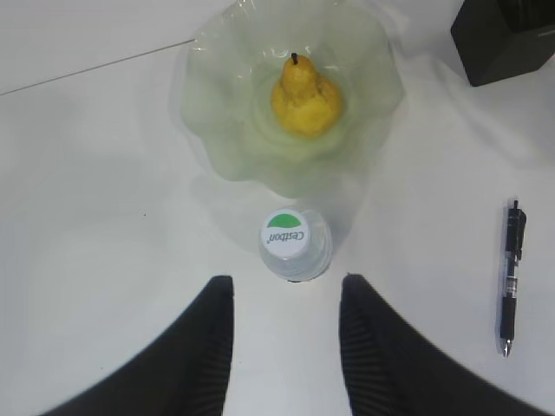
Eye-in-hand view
Which side of the black pen holder @ 504,38 would you tap to send it away from the middle of the picture, right or left?
A: left
B: right

A

If the black pen holder @ 504,38 swapped spots with whatever lies at the centre of the frame, would the centre item head right or left?
A: right
B: left

A

